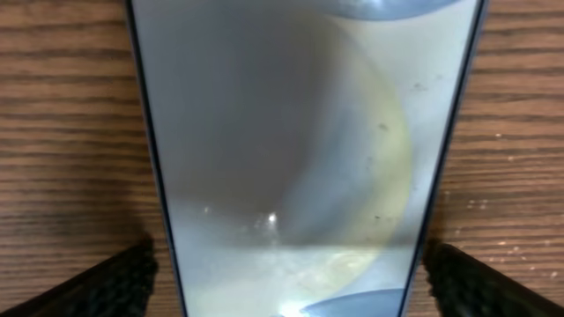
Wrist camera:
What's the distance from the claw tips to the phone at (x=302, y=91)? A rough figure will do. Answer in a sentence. Distance from the claw tips to the phone at (x=302, y=91) is estimated at 2 in.
